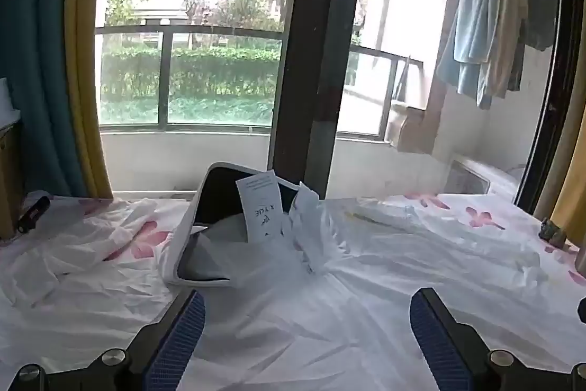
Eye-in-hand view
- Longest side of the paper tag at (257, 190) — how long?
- 3.2 inches.
